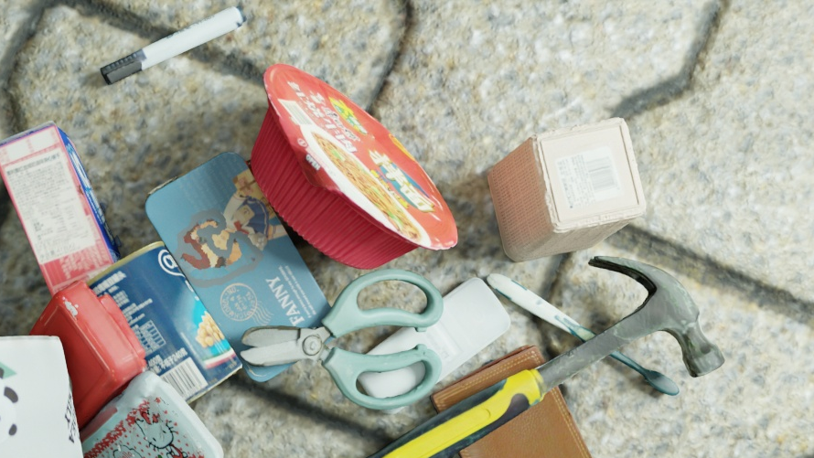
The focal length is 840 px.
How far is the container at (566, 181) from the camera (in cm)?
67.7
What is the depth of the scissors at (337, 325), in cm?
65.1
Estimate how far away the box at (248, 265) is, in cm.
66.4
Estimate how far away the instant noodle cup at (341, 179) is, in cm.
64.7
